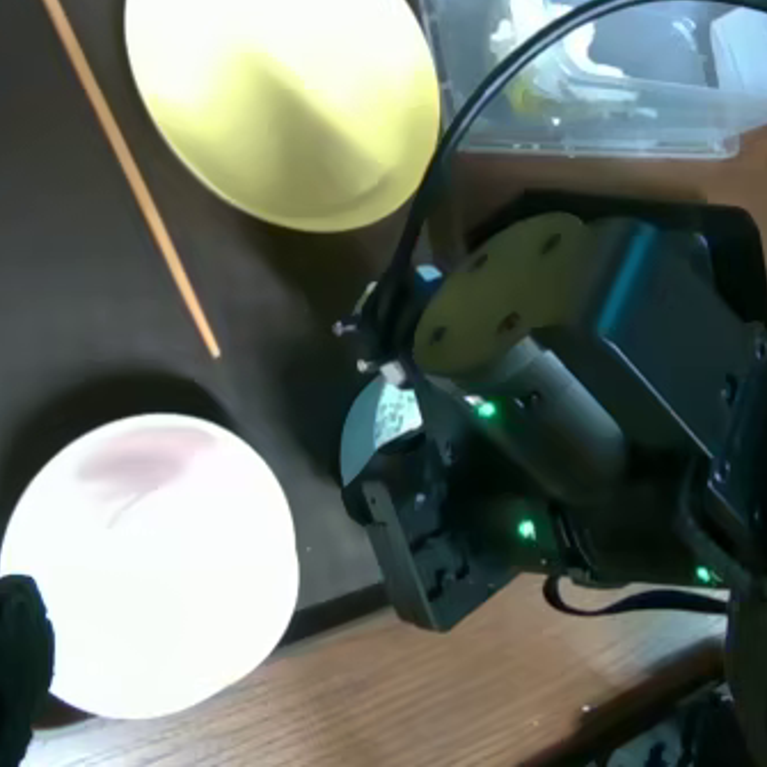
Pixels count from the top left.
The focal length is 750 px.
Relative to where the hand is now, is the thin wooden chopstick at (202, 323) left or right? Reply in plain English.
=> For the thin wooden chopstick at (202, 323), it's left.
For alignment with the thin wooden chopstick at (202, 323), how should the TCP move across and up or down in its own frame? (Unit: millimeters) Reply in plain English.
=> Move the gripper 90 mm to the left and 77 mm down.
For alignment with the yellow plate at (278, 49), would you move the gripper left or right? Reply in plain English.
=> That's left.
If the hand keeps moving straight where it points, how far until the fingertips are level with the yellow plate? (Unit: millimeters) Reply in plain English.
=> 376 mm in the pointing direction.
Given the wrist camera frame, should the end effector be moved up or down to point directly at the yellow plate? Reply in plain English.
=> Up, in its own frame.
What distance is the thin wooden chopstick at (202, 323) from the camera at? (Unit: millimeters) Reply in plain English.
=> Estimated at 372 mm.
